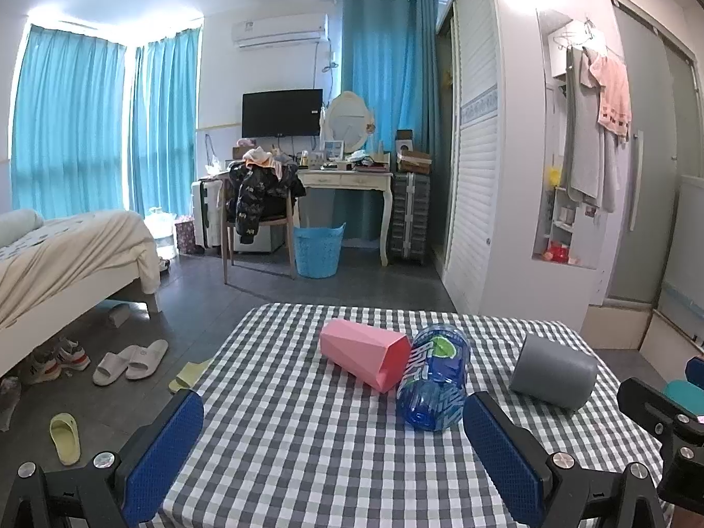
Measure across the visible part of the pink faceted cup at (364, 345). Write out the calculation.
True span ≈ 5.9 cm
Edges: (356, 378), (369, 325)
Span in the image = √((369 - 356)² + (378 - 325)²) = 55 px
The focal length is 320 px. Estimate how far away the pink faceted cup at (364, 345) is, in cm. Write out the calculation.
Depth = focal length × true span / span in the image = 320 × 5.9 / 55 = 34.3 cm
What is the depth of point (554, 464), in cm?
6.1
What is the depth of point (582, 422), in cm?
26.6
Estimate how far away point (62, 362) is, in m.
1.022
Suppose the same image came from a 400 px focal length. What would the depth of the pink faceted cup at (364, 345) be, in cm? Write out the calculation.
Depth = focal length × true span / span in the image = 400 × 5.9 / 55 = 42.9 cm
